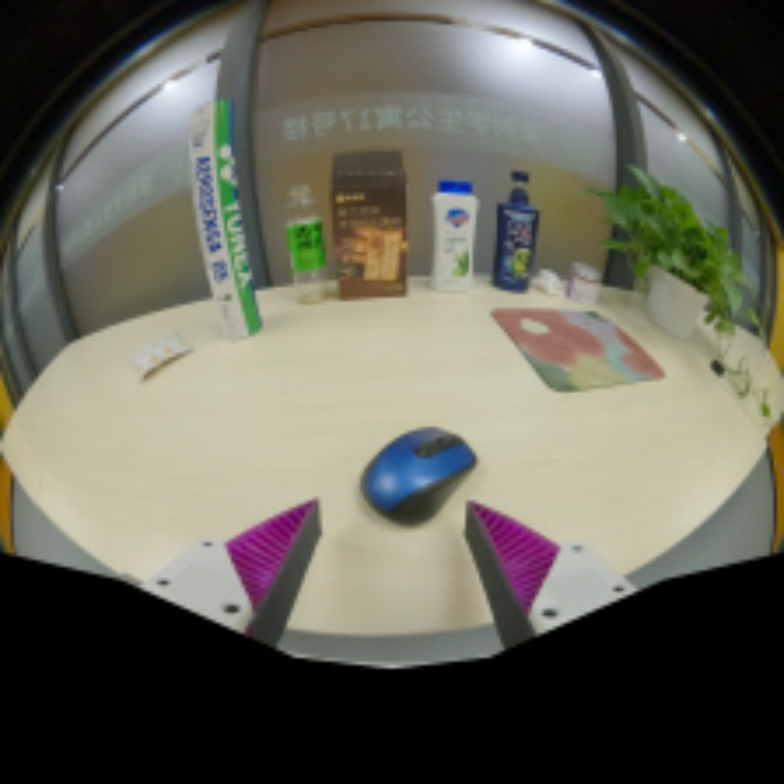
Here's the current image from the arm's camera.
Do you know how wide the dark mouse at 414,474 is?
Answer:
5.4 cm
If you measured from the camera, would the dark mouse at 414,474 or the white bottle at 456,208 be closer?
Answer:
The dark mouse
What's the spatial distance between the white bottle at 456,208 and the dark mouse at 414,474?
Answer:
42.9 cm
